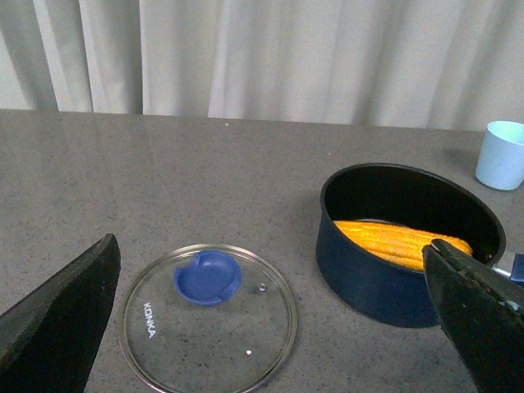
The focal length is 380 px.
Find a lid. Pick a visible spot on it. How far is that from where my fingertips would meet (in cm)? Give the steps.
Where the fingertips would meet: at (266, 250), depth: about 10.2 cm
Lid: at (218, 336), depth: about 33.8 cm
Forward = object depth - fingertip depth = 33.8 - 10.2 = 23.6 cm
Right of the fingertips: about -2.2 cm
Down from the fingertips: about 12.7 cm
Distance = sqrt(forward^2 + right^2 + down^2) = sqrt(23.6^2 + (-2.2)^2 + 12.7^2) = 26.9 cm
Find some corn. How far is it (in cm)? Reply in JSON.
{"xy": [397, 245], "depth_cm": 36.9}
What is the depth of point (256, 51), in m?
0.687
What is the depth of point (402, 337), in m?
0.341
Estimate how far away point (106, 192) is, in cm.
52.7
